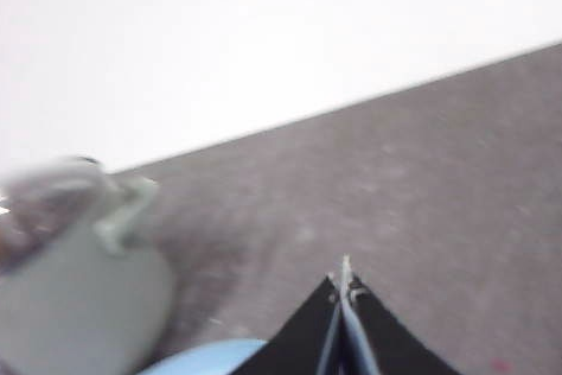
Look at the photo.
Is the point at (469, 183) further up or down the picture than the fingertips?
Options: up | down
up

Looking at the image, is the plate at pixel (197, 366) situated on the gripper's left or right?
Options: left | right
left

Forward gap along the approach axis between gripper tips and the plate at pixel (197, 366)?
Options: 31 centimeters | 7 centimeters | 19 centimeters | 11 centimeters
19 centimeters

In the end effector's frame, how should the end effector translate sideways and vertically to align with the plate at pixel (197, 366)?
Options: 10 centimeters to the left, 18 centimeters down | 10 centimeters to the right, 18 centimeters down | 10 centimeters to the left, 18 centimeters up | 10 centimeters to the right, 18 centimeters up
10 centimeters to the left, 18 centimeters down

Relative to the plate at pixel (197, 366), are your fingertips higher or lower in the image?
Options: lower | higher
higher

